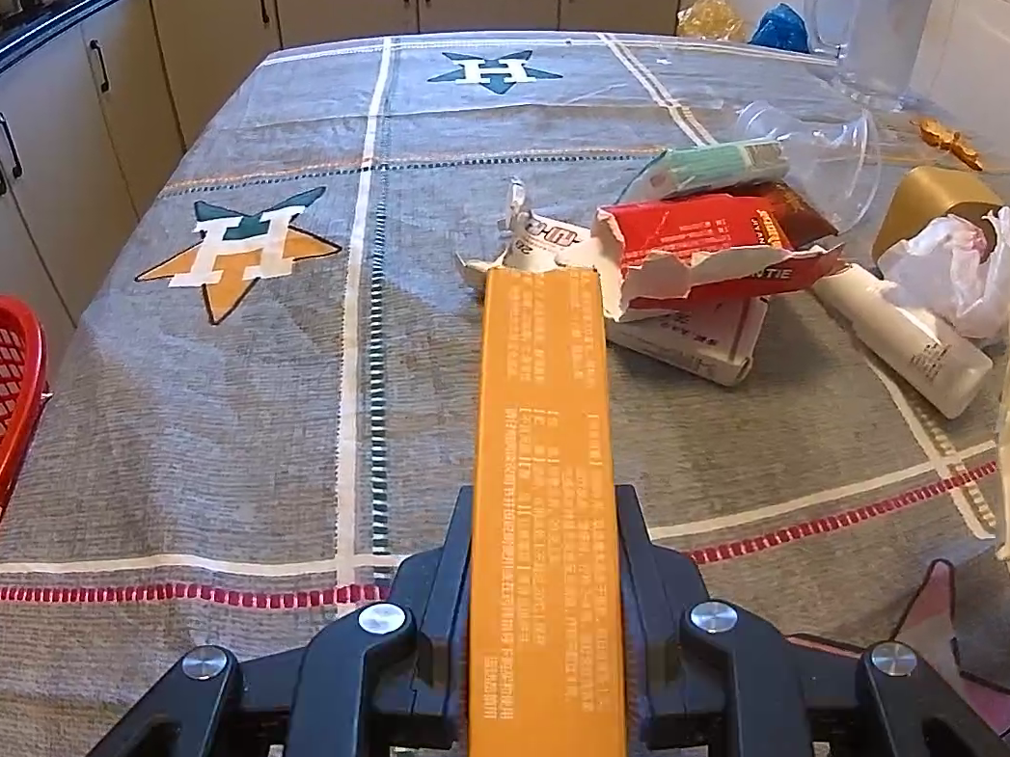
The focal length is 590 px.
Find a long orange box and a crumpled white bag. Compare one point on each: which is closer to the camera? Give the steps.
Long orange box: at (541, 480), depth ≈ 9.6 cm
Crumpled white bag: at (956, 268), depth ≈ 17.9 cm
Depths: 9.6 < 17.9
Closer to the camera: long orange box
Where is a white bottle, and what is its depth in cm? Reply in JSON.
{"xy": [909, 337], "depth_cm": 20.2}
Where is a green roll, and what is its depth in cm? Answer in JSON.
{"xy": [716, 161], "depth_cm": 23.4}
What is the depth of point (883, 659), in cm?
6.5
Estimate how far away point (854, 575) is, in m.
0.154
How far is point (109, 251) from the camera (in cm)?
103.8
